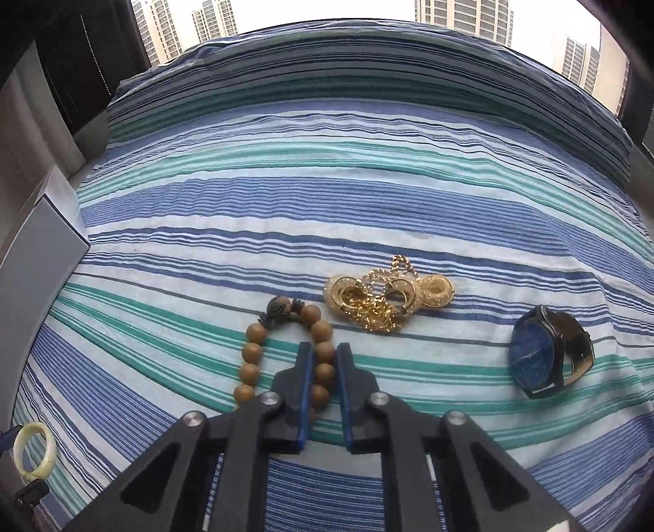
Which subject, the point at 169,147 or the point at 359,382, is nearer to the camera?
the point at 359,382

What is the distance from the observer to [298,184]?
0.655 feet

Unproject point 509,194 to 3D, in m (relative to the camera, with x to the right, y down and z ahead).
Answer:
(0.172, -0.080, 0.175)

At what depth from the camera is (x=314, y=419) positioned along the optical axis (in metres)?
0.113

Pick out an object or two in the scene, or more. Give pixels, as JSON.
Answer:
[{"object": "wooden bead bracelet", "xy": [323, 352]}, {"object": "blue-faced watch", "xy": [544, 352]}]

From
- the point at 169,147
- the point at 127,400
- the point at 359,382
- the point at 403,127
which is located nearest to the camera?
the point at 359,382

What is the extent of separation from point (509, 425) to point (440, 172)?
20.4cm

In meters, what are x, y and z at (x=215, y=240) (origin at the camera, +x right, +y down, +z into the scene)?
(-0.083, -0.032, 0.179)

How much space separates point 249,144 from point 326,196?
5.54 inches

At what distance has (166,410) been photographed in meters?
0.119

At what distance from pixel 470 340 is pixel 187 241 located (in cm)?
21.5

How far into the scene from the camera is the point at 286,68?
284mm

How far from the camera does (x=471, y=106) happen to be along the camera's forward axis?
263 millimetres

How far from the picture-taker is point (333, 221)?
0.175 metres

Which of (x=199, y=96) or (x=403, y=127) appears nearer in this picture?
(x=403, y=127)

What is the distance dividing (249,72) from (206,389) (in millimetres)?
439

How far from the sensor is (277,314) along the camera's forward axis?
5.41 inches

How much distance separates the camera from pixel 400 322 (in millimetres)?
133
